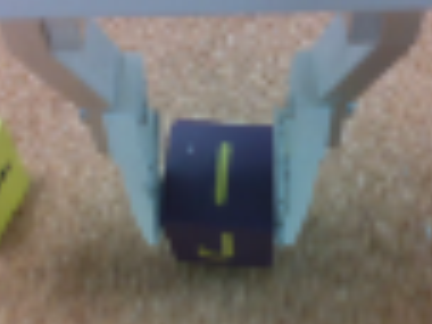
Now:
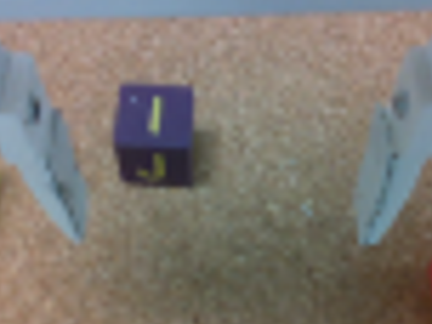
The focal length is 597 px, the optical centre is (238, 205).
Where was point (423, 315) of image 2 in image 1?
out of view
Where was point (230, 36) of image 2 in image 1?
[317, 35]
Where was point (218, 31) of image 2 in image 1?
[303, 30]
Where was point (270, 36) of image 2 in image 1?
hidden
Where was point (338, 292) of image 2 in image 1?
out of view
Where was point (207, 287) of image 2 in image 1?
out of view
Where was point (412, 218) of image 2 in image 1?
out of view
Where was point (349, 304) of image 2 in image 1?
out of view
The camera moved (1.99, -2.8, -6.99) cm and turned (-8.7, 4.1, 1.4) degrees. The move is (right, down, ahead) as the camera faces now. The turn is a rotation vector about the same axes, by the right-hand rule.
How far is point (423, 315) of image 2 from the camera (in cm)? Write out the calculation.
Same point in image 1: out of view, so can't triangulate
Depth: about 27.2 cm
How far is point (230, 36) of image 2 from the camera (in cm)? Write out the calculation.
Same point in image 1: (317, 35)
Lens distortion: small
Corrected for the turn = (317, 35) rotated by (8.7, -4.1, -1.4) degrees = (272, -68)
Shift in y = -68 - 36 = -104 px
Pixels from centre = -68 - 205 = -273 px
Depth = (focal length * move down - pixels from centre * move ahead) / shift = (597 * (-2.8) - (-273) * (-6.99)) / (-104) = (-1671.6 - 1908.27) / (-104) = -3579.87 / (-104) = 34.4 cm
